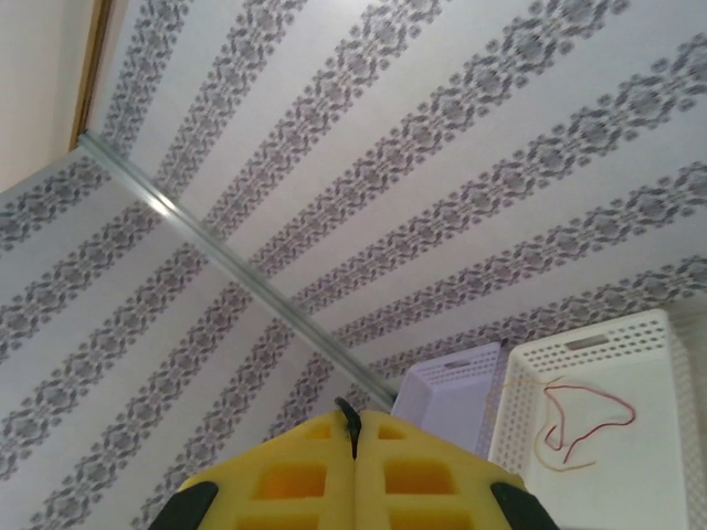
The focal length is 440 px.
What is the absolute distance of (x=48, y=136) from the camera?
230.5 cm

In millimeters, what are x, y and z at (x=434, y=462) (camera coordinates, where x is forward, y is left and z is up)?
(70, -13, -31)

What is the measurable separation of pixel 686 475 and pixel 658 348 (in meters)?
0.23

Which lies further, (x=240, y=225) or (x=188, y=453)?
(x=240, y=225)

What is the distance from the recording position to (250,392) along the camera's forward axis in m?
0.95

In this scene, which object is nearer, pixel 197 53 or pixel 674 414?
pixel 674 414

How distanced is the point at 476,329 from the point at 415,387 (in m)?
0.21

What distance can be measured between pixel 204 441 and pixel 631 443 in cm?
73.6

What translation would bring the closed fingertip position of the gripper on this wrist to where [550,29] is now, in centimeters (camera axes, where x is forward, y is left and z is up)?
(39.1, -22.1, 30.6)

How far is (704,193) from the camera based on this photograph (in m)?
0.53

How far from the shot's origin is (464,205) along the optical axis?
2.251 ft

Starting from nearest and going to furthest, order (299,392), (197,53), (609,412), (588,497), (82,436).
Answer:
(588,497) < (609,412) < (197,53) < (82,436) < (299,392)

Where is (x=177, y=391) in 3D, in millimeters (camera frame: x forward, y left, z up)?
(862, 352, -243)

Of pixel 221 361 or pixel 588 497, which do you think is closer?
pixel 588 497

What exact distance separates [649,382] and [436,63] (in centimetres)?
54.0

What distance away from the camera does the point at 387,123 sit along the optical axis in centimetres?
64.5

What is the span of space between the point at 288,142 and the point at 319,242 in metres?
0.22

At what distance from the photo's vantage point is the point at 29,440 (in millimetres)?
702

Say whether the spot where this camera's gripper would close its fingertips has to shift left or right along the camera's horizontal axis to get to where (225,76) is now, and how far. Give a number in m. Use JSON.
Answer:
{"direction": "left", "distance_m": 0.209}

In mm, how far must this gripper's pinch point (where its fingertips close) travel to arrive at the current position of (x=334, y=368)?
1034

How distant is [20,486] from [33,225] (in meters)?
0.45

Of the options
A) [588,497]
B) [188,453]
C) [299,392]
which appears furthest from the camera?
[299,392]

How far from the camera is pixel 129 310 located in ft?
2.83

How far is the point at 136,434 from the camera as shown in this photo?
2.608ft

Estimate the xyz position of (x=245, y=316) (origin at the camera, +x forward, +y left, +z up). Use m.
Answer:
(1.008, 0.250, -0.108)

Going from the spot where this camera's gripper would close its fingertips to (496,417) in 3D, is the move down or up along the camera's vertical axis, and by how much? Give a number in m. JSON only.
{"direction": "down", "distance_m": 0.198}

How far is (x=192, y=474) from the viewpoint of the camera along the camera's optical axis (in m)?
0.83
